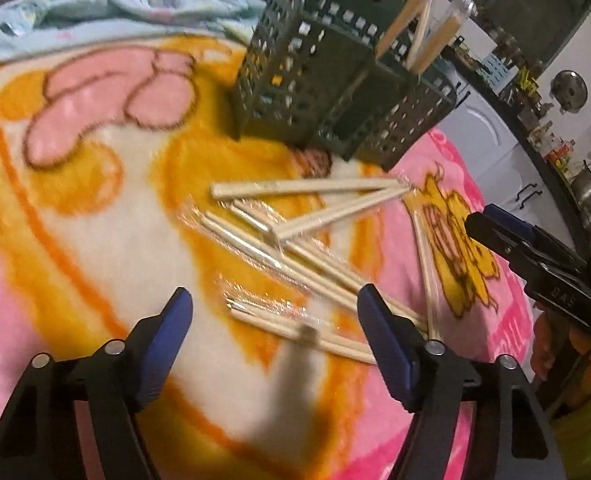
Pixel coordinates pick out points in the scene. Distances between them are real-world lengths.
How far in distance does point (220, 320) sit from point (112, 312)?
0.175ft

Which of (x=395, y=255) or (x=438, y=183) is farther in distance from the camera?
(x=438, y=183)

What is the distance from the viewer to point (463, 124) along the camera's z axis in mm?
1157

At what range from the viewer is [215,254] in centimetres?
14.6

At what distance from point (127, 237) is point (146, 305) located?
0.037 meters

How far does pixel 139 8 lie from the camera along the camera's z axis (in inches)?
7.79

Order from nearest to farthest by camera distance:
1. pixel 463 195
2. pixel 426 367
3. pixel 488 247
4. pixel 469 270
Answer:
1. pixel 426 367
2. pixel 488 247
3. pixel 469 270
4. pixel 463 195

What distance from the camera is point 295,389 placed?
0.131 meters

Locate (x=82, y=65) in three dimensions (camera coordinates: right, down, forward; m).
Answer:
(-0.182, -0.151, 0.153)

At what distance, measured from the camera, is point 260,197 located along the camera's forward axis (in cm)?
17.8

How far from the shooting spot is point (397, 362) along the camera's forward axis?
75 millimetres

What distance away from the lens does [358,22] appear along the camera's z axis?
187mm

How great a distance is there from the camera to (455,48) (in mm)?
1229

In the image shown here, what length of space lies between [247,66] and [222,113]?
44 millimetres

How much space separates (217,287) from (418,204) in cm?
24.2

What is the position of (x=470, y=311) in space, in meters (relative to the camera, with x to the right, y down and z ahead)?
(0.187, 0.077, 0.249)

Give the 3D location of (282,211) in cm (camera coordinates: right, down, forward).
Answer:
(-0.9, -1.8, 18.1)

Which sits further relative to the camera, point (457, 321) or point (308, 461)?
point (457, 321)

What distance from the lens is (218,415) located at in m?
0.107

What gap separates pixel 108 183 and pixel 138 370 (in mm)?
114

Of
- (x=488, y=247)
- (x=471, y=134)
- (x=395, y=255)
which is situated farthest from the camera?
(x=471, y=134)

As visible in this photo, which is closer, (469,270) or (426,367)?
(426,367)

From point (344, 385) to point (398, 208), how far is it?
177 millimetres
